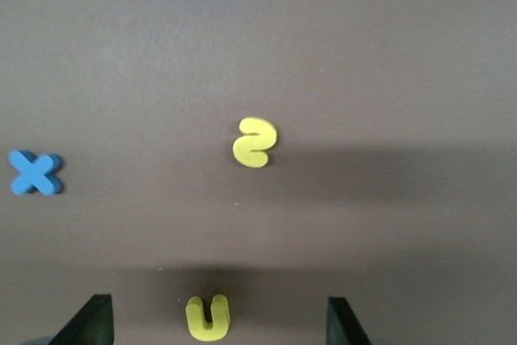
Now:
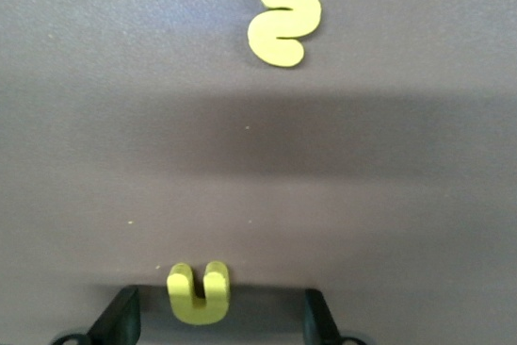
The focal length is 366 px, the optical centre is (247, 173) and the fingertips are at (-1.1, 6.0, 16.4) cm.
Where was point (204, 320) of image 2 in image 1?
[212, 338]
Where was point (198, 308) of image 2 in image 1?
[207, 329]
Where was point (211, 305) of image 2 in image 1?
[216, 326]
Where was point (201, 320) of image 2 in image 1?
[209, 337]
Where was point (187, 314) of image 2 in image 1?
[199, 333]
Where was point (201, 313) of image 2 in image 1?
[210, 332]
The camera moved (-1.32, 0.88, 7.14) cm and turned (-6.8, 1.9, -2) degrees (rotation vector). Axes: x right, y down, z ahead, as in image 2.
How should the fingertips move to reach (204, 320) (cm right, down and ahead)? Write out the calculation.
In image 1: (212, 338)
Lens distortion: small
With the camera's turn undone = (212, 338) rotated by (6.8, -1.9, 2) degrees = (197, 287)
Parallax in y = 287 − 320 = -33 px
Pixels from centre = 287 − 173 = 114 px
Depth = (focal length × move down − pixels from centre × move ahead) / parallax = (366 × 0.88 − 114 × 7.14) / (-33) = (322.08 − 813.96) / (-33) = -491.88 / (-33) = 14.9 cm
Right of the camera = (x − centre x) × depth / focal length = (204 − 247) × 14.9 / 366 = -1.8 cm
Down from the camera = (y − centre y) × depth / focal length = (320 − 173) × 14.9 / 366 = 6.0 cm
From the fingertips = (right, down, depth) − fingertips = (-1.8, 6.0, 14.9) − (-1.1, 6.0, 16.4) = (-0.7, 0.0, -1.5) cm
If I closed now, would that point be between the fingertips? yes
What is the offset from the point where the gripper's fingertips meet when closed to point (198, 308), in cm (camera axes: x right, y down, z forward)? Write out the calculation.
In image 1: (207, 329)
Lens distortion: small
With the camera's turn undone = (207, 329) rotated by (6.8, -1.9, 2) degrees = (192, 279)
Parallax in y = 279 − 308 = -29 px
Pixels from centre = 279 − 173 = 106 px
Depth = (focal length × move down − pixels from centre × move ahead) / parallax = (366 × 0.88 − 106 × 7.14) / (-29) = (322.08 − 756.84) / (-29) = -434.76 / (-29) = 15.0 cm
Right of the camera = (x − centre x) × depth / focal length = (198 − 247) × 15.0 / 366 = -2.0 cm
Down from the camera = (y − centre y) × depth / focal length = (308 − 173) × 15.0 / 366 = 5.5 cm
From the fingertips = (right, down, depth) − fingertips = (-2.0, 5.5, 15.0) − (-1.1, 6.0, 16.4) = (-0.9, -0.5, -1.4) cm
If I closed now, would that point be between the fingertips? yes
